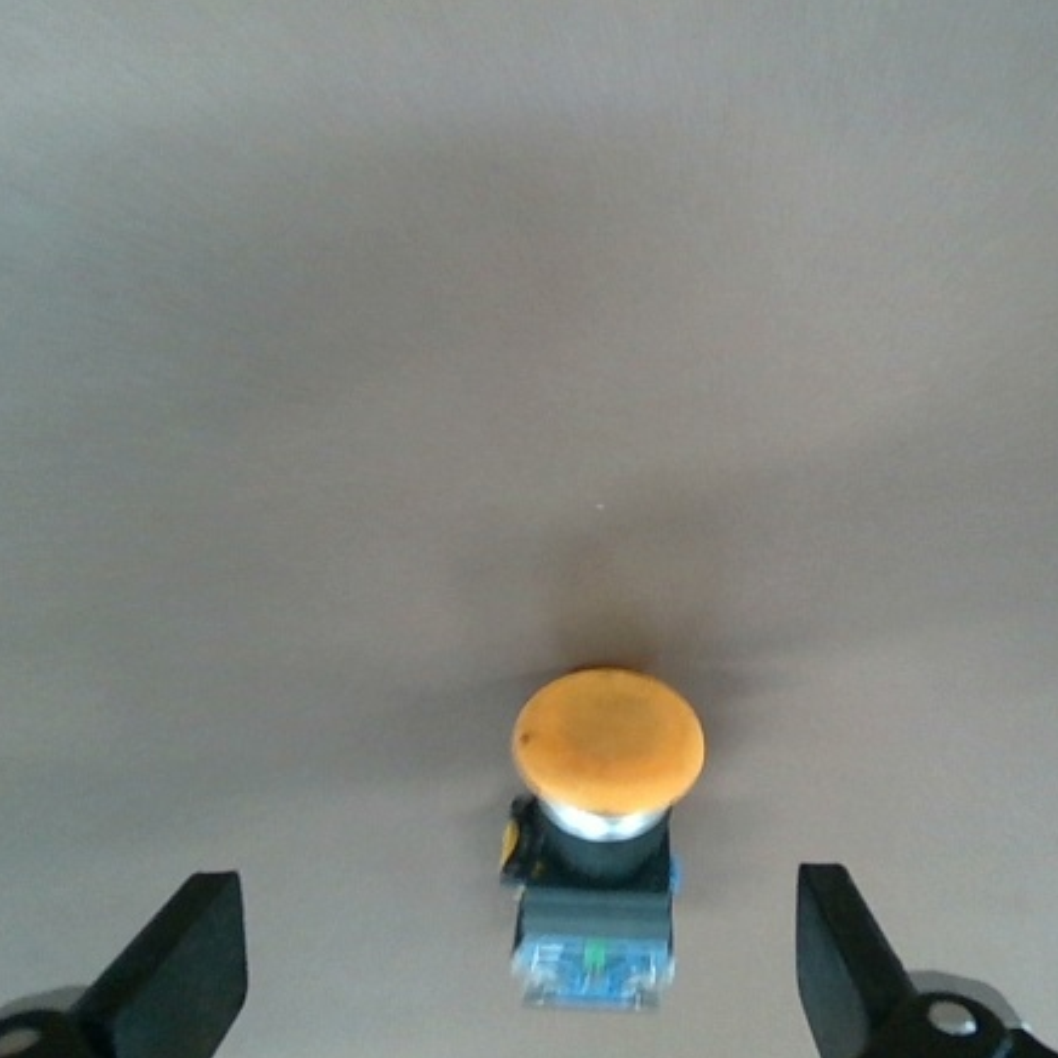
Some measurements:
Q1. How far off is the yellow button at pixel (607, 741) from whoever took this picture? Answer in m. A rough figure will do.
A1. 0.19 m

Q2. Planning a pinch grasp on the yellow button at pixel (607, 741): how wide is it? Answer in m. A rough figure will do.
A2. 0.04 m

